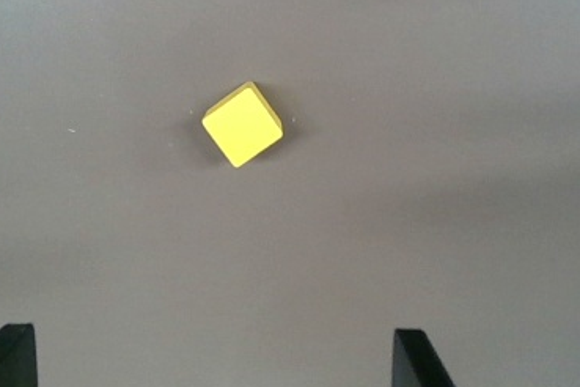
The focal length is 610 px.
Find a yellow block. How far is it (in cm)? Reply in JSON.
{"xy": [244, 126], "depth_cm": 49.0}
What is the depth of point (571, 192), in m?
0.553
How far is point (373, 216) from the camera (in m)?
0.560
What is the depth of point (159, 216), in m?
0.563
